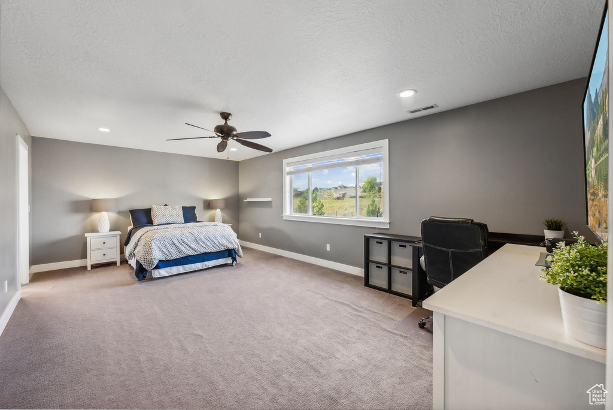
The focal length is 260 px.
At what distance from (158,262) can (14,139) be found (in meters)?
2.23

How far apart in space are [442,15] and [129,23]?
197 centimetres

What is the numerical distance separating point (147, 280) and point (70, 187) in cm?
256

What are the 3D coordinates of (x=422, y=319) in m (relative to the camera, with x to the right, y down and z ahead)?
(1.09, 1.06, 2.39)

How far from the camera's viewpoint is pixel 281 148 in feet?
17.5

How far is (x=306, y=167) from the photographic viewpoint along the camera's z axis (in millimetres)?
5090

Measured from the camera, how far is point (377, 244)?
3.54 m

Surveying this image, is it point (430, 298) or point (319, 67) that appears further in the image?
point (319, 67)

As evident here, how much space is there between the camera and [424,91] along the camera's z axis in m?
2.63

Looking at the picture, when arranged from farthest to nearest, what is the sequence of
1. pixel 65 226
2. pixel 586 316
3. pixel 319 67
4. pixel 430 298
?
pixel 65 226 → pixel 319 67 → pixel 430 298 → pixel 586 316

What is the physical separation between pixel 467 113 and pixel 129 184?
20.0 feet

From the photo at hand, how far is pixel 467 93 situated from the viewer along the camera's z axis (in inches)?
106

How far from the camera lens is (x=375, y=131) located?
3.91 meters

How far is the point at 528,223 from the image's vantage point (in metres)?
2.64

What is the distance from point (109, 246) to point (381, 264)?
4.87 meters

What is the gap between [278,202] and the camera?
226 inches

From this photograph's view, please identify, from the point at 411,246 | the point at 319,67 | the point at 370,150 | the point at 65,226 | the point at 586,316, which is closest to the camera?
the point at 586,316

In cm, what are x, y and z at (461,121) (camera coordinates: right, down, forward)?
(185, -99, 306)

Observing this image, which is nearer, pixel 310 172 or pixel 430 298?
pixel 430 298

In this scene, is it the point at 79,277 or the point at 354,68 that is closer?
the point at 354,68

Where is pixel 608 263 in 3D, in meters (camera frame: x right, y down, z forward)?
(0.66, 0.13, 0.56)

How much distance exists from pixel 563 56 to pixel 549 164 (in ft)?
3.23

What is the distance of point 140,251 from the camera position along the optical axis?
12.8 feet
